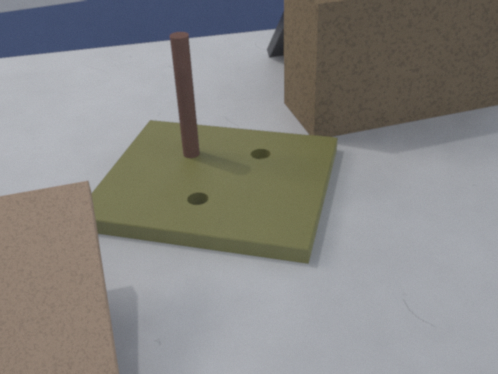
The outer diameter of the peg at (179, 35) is 0.9 centimetres.
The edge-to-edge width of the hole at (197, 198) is 1.1 centimetres.
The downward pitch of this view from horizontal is 35 deg.
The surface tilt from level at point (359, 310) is 0 deg.
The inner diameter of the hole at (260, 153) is 1.1 centimetres.
